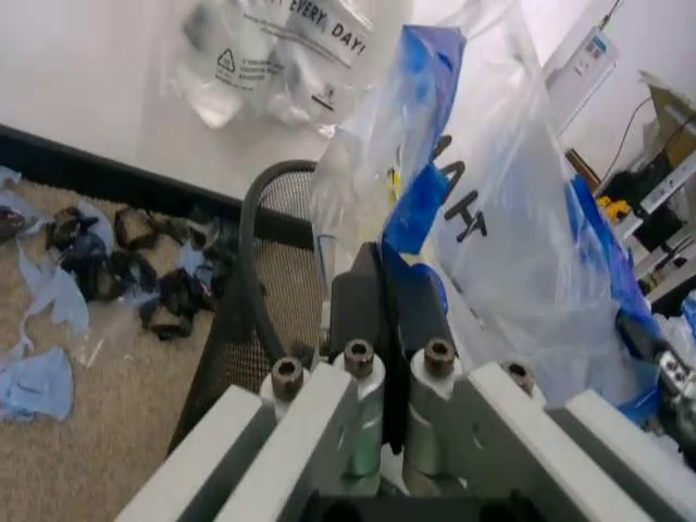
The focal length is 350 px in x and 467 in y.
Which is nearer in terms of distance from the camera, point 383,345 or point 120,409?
point 383,345

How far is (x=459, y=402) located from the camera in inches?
3.11

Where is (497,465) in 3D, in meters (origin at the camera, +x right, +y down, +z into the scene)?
(0.030, 0.030, 0.070)

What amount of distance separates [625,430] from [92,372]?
0.444 meters

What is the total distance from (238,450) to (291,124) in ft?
1.657

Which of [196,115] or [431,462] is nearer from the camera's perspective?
[431,462]

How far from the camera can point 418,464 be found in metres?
0.092

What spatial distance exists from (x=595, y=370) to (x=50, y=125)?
595mm

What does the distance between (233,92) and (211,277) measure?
21.5 cm

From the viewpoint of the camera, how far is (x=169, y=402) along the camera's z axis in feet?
1.320

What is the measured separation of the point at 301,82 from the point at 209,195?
0.196 m

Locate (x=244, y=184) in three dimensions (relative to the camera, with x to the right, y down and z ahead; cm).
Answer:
(-16.5, -9.8, 57.4)

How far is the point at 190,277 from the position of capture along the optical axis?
498 millimetres

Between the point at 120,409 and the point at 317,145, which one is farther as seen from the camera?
the point at 317,145

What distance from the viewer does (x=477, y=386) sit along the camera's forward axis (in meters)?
0.074

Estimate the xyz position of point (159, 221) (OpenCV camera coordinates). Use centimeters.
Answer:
(-27.6, -4.8, 52.0)

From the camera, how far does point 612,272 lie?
0.270m

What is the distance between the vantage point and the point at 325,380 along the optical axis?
7.8cm

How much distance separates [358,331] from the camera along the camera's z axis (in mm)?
99

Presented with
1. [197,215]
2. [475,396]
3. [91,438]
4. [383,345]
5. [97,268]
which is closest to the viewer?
[475,396]

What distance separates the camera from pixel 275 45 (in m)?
0.415

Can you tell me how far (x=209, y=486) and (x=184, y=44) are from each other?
0.372 metres

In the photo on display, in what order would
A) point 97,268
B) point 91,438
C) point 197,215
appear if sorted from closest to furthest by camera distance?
1. point 91,438
2. point 97,268
3. point 197,215
